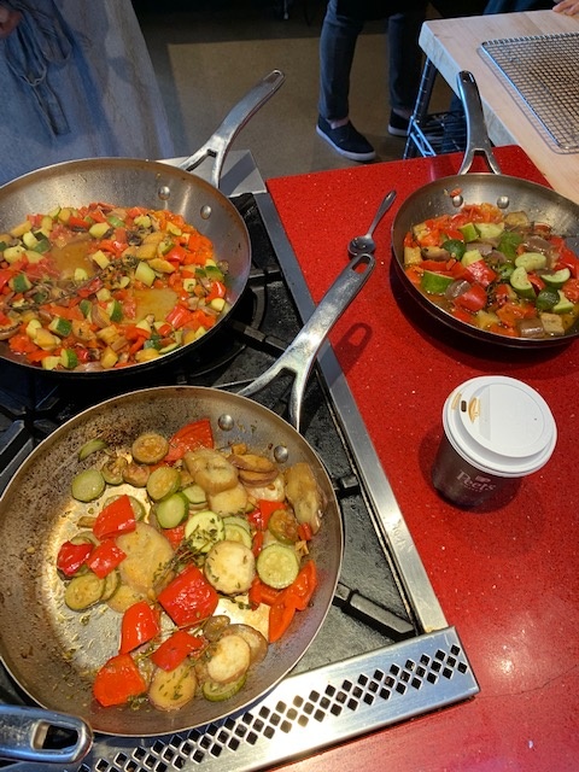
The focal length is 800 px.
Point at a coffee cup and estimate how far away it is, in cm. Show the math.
Position in the image: (491, 438)
Opposite edges: (444, 496), (531, 389)
Apparent size = sqrt((531 - 444)**2 + (496 - 389)**2) = 138 px
Actual size ~ 10.4 cm
Distance from the camera = focal length * actual size / apparent size = 800 * 10.4 / 138 = 60.3 cm
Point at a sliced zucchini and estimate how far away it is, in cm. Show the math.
Position in the image: (173, 686)
Opposite edges: (152, 703), (194, 671)
Apparent size = sqrt((194 - 152)**2 + (703 - 671)**2) = 53 px
Actual size ~ 3.8 cm
Distance from the camera = focal length * actual size / apparent size = 800 * 3.8 / 53 = 57.4 cm
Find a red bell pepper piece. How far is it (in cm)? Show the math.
Position in the image: (188, 597)
Opposite edges: (173, 620), (203, 575)
Apparent size = sqrt((203 - 173)**2 + (620 - 575)**2) = 54 px
Actual size ~ 4.1 cm
Distance from the camera = focal length * actual size / apparent size = 800 * 4.1 / 54 = 60.7 cm
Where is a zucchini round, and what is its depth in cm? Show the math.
Position in the image: (278, 566)
Opposite edges: (274, 543), (281, 589)
Apparent size = sqrt((281 - 274)**2 + (589 - 543)**2) = 47 px
Actual size ~ 3.6 cm
Distance from the camera = focal length * actual size / apparent size = 800 * 3.6 / 47 = 61.3 cm
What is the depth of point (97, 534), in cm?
64.3
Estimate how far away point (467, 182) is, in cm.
86.6
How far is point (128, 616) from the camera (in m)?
0.603
